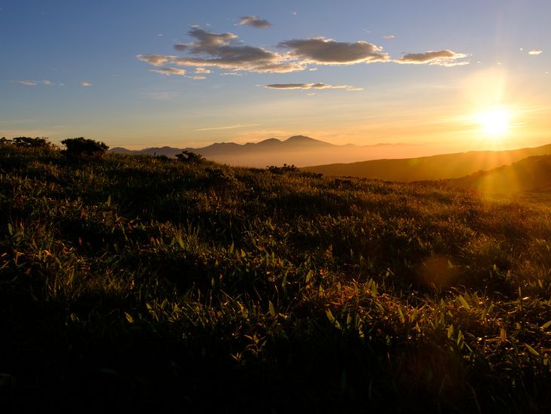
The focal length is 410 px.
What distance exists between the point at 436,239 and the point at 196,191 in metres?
4.74

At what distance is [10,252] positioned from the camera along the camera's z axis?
390 cm

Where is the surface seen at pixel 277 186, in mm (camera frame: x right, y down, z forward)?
(37, -535, 10567)

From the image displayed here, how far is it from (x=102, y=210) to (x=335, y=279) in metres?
3.80

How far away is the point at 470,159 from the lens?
73223 mm

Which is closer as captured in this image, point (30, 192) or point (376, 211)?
point (30, 192)

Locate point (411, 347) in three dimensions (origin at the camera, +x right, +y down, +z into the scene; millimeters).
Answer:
(985, 1024, 3059)

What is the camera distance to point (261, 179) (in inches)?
456

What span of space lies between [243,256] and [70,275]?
1942 mm

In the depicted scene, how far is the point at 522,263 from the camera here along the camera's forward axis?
6.02 m

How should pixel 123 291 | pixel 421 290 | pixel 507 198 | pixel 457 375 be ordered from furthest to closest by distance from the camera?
pixel 507 198
pixel 421 290
pixel 123 291
pixel 457 375

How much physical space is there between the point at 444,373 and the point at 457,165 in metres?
70.3

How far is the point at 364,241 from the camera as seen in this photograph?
6.66m

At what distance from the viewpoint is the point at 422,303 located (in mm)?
4487

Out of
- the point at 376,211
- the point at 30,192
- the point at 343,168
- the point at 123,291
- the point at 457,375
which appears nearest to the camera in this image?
the point at 457,375

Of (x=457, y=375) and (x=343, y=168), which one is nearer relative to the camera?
(x=457, y=375)

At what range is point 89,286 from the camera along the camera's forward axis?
3.60 metres

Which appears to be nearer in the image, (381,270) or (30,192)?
(381,270)

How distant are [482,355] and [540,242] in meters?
5.08

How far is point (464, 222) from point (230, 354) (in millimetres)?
7257

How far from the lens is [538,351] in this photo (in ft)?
10.3

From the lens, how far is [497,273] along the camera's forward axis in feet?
18.1

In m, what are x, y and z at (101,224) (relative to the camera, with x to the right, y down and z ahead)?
(-2.46, 0.25, 5.57)
